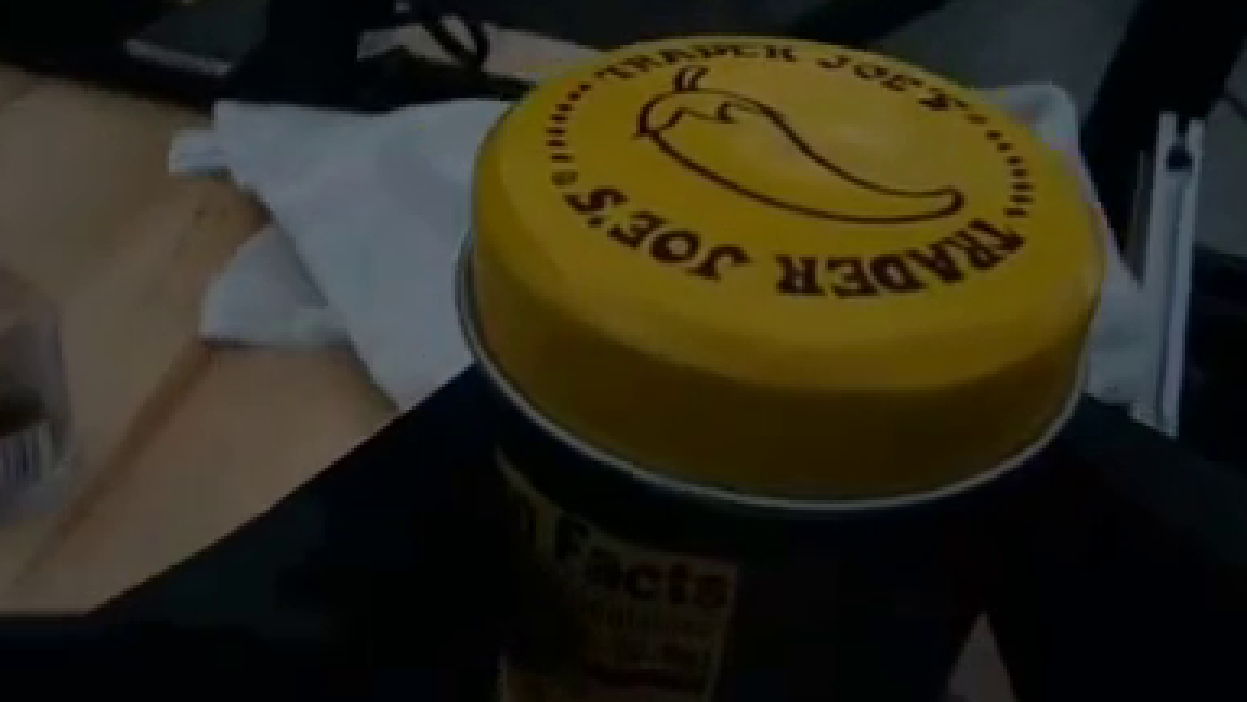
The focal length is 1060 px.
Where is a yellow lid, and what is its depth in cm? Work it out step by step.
Pixel: (787, 261)
Edge pixels: (476, 218), (1091, 320)
Apparent size = √((1091 − 476)² + (320 − 218)²) = 623 px
Physical size ≈ 4.3 cm
Distance from the camera = focal length × physical size ÷ apparent size = 1060 × 4.3 ÷ 623 = 7.3 cm
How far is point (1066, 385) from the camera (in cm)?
7.3
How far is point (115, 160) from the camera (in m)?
0.436
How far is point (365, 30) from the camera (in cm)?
47.5
